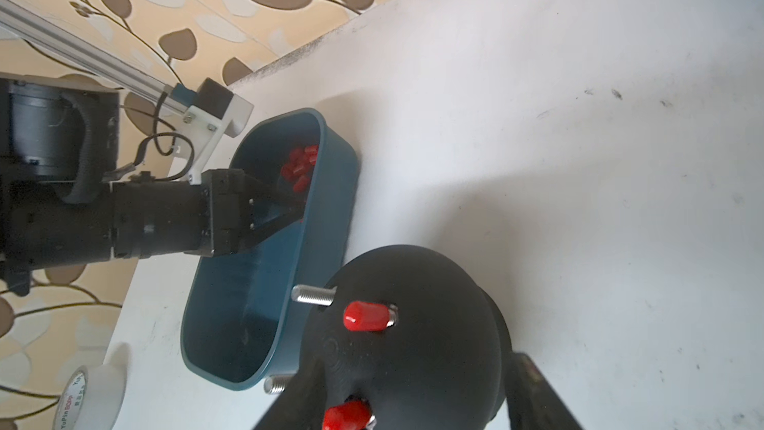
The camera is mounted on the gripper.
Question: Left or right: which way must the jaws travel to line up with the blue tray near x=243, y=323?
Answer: Left

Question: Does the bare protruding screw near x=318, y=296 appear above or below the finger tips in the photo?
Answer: Above

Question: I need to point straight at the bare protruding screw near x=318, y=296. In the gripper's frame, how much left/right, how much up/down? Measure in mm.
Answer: Left by 51 mm, then down by 46 mm

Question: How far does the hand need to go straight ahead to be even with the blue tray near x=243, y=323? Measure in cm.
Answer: 22.0 cm

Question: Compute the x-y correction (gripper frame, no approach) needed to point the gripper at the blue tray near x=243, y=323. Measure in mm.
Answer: Left by 193 mm, then down by 223 mm

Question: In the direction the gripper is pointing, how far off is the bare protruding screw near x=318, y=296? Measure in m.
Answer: 0.077 m

